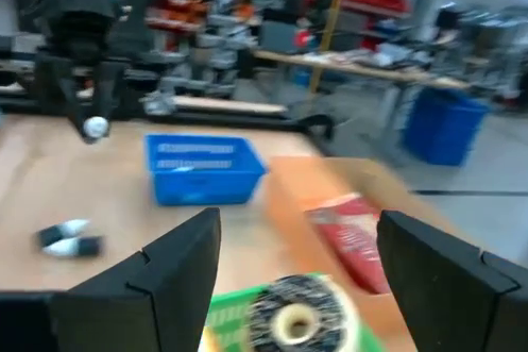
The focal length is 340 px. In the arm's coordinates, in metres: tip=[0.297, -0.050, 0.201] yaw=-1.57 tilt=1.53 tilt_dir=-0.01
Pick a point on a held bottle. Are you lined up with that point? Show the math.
Held bottle: pixel (95, 127)
Where the gripper would land if lowered straight down: below the image
Gap right in the image: about -0.164 m
Gap up in the image: about 0.220 m
Image right, in the arm's axes = (cos(yaw), sin(yaw)) = (cos(-1.57), sin(-1.57)) = (0.001, -1.000)
Image up, in the arm's axes = (-sin(yaw), cos(yaw)) = (1.000, 0.001)
Move = gap right * image right + gap up * image up = -0.164 * (0.001, -1.000) + 0.220 * (1.000, 0.001) = (0.220, 0.164) m
New position = tip + move = (0.297, -0.050) + (0.220, 0.164) = (0.517, 0.114) m
Length of the move = sqrt(0.220^2 + 0.164^2) = 0.274 m
Lined up (within 0.02 m)? 0.274 >= 0.02, so no
